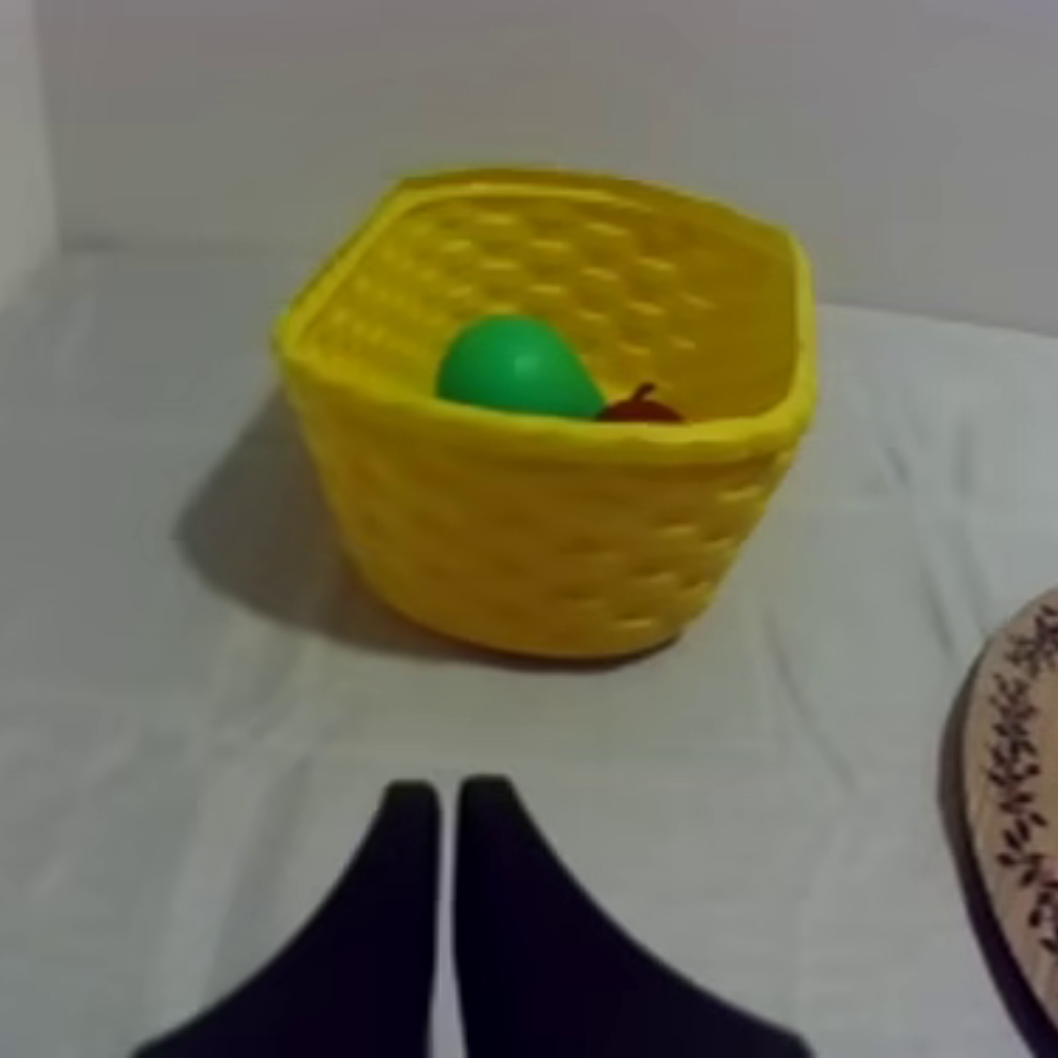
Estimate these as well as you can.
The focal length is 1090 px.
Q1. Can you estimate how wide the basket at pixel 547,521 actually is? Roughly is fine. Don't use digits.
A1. One hundred seventy millimetres

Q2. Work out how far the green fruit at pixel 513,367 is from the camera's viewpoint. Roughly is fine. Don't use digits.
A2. Four hundred twenty-seven millimetres

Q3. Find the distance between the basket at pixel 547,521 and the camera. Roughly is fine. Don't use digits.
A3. Three hundred forty millimetres

